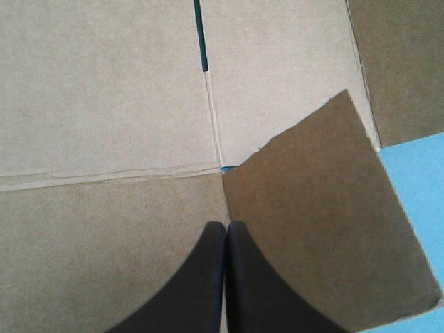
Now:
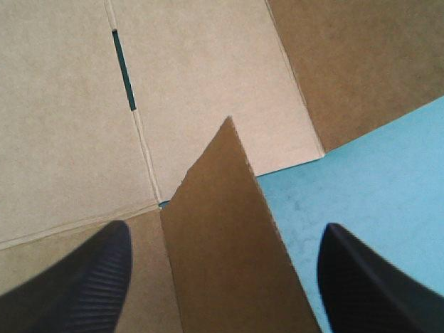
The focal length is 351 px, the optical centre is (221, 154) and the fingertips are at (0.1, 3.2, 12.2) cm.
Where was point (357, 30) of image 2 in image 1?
out of view
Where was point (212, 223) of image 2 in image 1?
[302, 190]
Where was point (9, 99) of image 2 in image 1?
[80, 34]
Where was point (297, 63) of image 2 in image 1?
[367, 57]
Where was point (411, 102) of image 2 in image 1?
out of view
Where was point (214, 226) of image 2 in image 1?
[305, 194]
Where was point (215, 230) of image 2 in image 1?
[305, 197]
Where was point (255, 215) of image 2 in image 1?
[370, 186]
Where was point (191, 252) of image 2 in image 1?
[265, 216]
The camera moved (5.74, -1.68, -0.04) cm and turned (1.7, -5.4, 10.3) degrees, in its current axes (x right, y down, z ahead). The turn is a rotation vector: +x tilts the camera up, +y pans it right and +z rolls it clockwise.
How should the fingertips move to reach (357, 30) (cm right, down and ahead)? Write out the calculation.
Same point in image 1: out of view, so can't triangulate
Estimated depth ≈ 19.2 cm
Right of the camera = (x - centre x) · depth / focal length = (357 - 221) · 19.2 / 351 = 7.4 cm
Down from the camera = (y - centre y) · depth / focal length = (30 - 154) · 19.2 / 351 = -6.8 cm
Offset = (right, down, depth) - fingertips = (7.4, -6.8, 19.2) - (0.1, 3.2, 12.2) = (7.3, -10.0, 7.0) cm
If I closed now, would that point be between the fingertips? no
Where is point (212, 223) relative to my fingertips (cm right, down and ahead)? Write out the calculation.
Same point in image 1: (302, 190)
Lens distortion: small
Corrected for the turn = (302, 190) rotated by (-1.7, 5.4, -10.3) degrees = (344, 183)
Shift in x = 344 - 212 = 132 px
Pixels from centre = 344 - 221 = 123 px
Depth = (focal length · move right - pixels from centre · move ahead) / shift = (351 · 5.74 - 123 · (-0.04)) / 132 = (2014.74 - (-4.92)) / 132 = 2019.66 / 132 = 15.3 cm
Right of the camera = (x - centre x) · depth / focal length = (212 - 221) · 15.3 / 351 = -0.4 cm
Down from the camera = (y - centre y) · depth / focal length = (223 - 154) · 15.3 / 351 = 3.0 cm
Offset = (right, down, depth) - fingertips = (-0.4, 3.0, 15.3) - (0.1, 3.2, 12.2) = (-0.5, -0.2, 3.1) cm
If I closed now, would that point be between the fingertips? no
